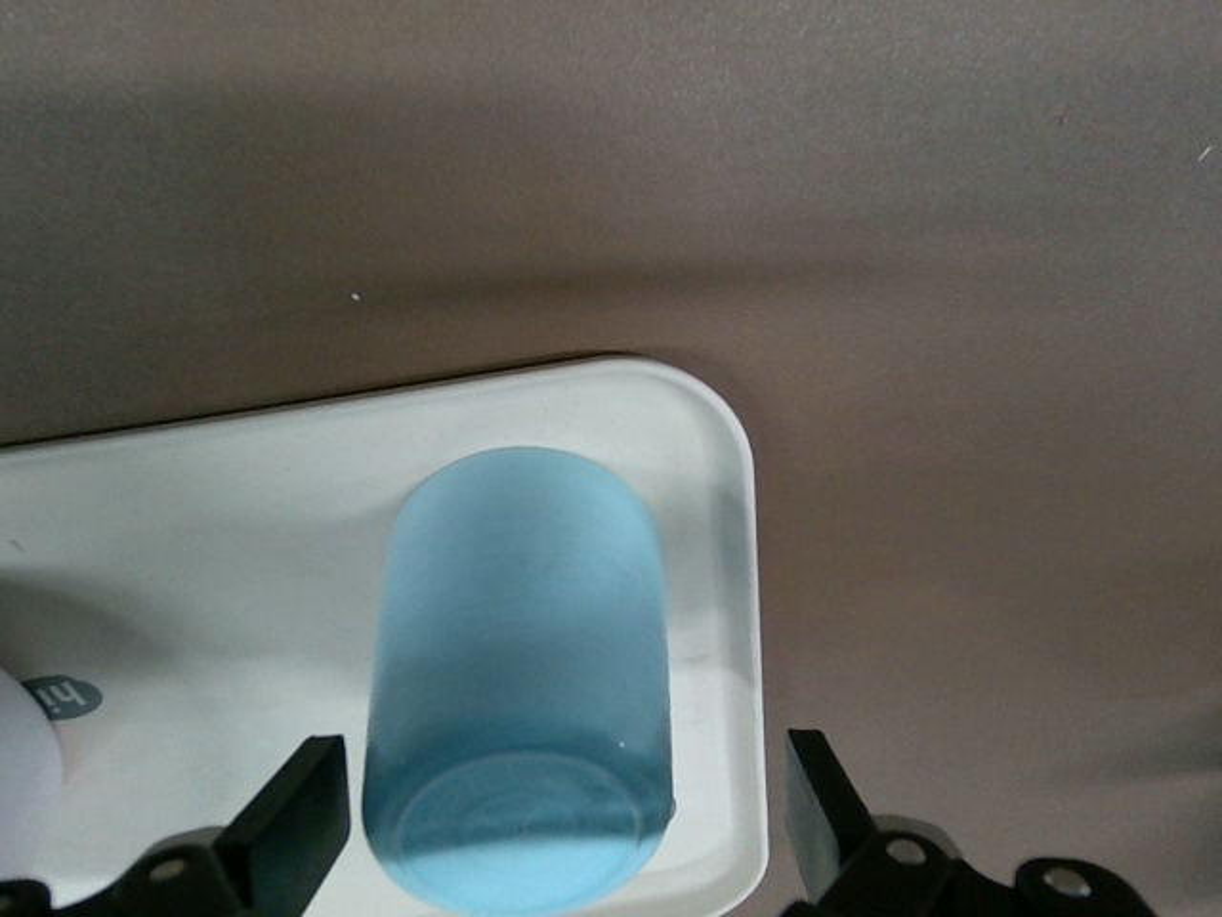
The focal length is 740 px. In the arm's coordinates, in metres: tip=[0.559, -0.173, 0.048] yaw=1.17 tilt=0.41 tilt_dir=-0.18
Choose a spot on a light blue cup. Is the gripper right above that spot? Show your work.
Light blue cup: at (520, 797)
Spot straight below the gripper: (570, 746)
Offset right in the image ≈ -0.009 m
Offset up in the image ≈ 0.026 m (measured parallel to the ground, though from here the point appears below the landing spot)
Image right, in the arm's axes = (cos(yaw), sin(yaw)) = (cos(1.17), sin(1.17)) = (0.390, 0.921)
Image up, in the arm's axes = (-sin(yaw), cos(yaw)) = (-0.921, 0.390)
Move = offset right × image right + offset up × image up = -0.009 × (0.390, 0.921) + 0.026 × (-0.921, 0.390) = (-0.027, 0.002) m
New position = tip + move = (0.559, -0.173) + (-0.027, 0.002) = (0.532, -0.171) m
Distance to move = √((-0.027)² + 0.002²) = 0.027 m
Lined up (within 0.02 m)? 0.027 ≥ 0.02, so no
